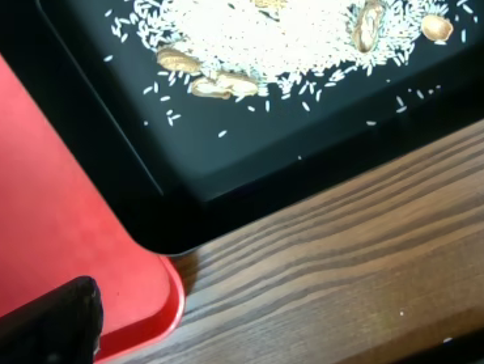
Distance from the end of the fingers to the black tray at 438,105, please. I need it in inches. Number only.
7.4

